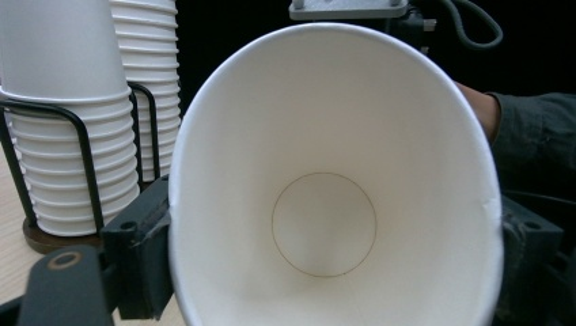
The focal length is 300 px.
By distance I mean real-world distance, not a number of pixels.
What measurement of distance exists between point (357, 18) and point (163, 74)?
242 mm

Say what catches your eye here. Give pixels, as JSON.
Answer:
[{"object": "cup", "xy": [326, 136]}]

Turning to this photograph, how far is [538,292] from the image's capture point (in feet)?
0.197

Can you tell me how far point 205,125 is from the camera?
0.262ft

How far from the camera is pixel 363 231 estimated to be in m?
0.130

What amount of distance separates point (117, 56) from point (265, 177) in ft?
0.672

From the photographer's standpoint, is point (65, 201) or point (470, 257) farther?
point (65, 201)

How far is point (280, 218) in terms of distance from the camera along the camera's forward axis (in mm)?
137

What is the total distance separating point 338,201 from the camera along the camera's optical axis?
0.132 metres

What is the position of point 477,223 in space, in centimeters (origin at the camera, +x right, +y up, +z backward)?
(4.5, -1.4, -6.9)

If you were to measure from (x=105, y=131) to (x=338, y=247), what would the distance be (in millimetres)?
208

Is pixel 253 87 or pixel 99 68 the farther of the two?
pixel 99 68

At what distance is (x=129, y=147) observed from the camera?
266mm

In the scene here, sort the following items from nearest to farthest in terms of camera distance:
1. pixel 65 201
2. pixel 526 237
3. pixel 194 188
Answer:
pixel 526 237 < pixel 194 188 < pixel 65 201

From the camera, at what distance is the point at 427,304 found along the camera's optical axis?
0.250 ft

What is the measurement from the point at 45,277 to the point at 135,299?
1.8 cm

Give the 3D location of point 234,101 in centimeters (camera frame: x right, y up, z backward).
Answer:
(-1.5, 1.8, -8.4)

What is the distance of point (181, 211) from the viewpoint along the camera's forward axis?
7.4 cm
